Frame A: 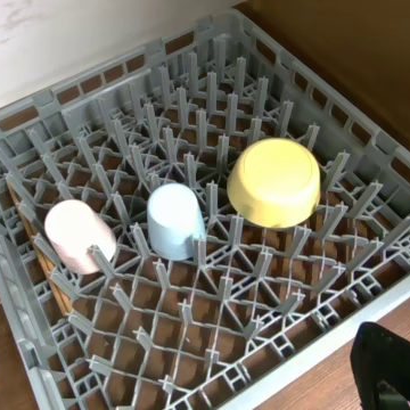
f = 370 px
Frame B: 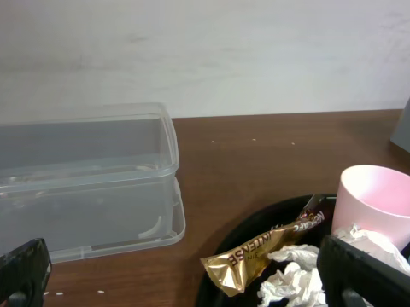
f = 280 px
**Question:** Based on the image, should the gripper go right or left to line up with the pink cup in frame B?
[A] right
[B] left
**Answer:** [A]

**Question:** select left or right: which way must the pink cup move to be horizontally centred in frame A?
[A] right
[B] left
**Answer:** [A]

